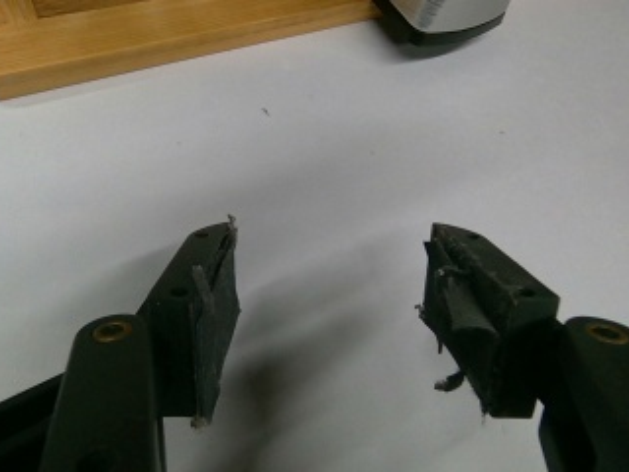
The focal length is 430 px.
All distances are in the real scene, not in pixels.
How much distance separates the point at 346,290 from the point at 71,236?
81 mm

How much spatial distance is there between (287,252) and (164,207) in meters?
0.040

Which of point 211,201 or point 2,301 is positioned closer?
point 2,301

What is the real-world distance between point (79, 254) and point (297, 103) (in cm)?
8.9

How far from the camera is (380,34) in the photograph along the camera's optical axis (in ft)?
0.588

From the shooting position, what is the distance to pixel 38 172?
0.122 m

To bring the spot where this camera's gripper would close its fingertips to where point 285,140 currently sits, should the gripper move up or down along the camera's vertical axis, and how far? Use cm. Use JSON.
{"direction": "up", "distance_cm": 4.0}

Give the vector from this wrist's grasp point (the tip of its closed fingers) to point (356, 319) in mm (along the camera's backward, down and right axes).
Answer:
(-12, 17, 7)

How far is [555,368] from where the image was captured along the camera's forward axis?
0.072 metres

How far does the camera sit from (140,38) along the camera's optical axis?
0.137 meters

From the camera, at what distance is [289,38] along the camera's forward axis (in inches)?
6.56

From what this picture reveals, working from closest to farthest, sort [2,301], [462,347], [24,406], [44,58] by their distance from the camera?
[24,406] < [462,347] < [2,301] < [44,58]

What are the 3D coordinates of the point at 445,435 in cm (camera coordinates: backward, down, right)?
(-11.8, 5.5, 3.6)

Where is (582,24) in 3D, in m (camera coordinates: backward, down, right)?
(-0.215, -0.104, 0.132)

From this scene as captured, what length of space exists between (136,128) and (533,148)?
0.488 feet

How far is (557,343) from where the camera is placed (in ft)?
0.235

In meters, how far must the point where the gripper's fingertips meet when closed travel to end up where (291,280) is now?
0.018

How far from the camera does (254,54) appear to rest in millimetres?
159

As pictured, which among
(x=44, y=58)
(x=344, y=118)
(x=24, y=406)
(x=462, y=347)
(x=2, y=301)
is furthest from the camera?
(x=344, y=118)

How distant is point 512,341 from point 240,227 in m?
0.082

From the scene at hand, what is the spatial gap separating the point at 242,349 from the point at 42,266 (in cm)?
5.9

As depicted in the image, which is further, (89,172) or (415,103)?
(415,103)

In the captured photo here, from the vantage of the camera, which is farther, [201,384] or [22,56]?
[22,56]

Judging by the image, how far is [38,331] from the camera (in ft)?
0.345

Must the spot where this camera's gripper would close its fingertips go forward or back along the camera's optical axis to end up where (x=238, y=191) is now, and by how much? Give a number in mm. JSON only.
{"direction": "forward", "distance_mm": 21}

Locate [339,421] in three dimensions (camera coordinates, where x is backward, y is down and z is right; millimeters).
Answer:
(-113, 49, 6)

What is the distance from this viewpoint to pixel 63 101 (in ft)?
0.437
